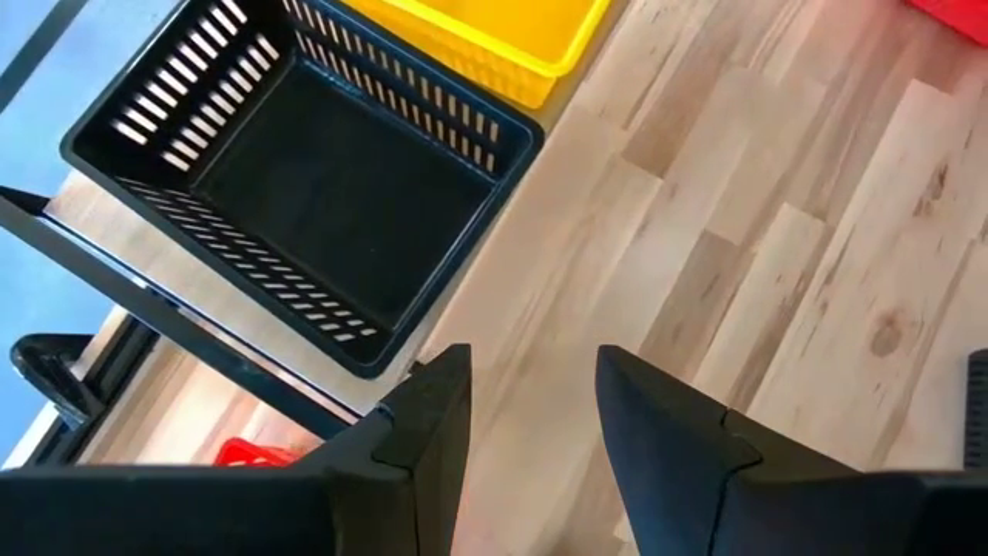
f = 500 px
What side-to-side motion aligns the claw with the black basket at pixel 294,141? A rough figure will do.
Left: 4 inches
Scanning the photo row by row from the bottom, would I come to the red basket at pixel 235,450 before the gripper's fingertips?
Yes
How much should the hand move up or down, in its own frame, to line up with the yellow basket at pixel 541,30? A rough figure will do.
Up: 4 inches
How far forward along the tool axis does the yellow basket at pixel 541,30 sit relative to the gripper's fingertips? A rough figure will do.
About 7 inches
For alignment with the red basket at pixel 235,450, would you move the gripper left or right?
Left
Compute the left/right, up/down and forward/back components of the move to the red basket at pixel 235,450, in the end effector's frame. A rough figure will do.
Left: 8 inches, down: 7 inches and forward: 8 inches
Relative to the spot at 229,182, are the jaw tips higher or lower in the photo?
Lower
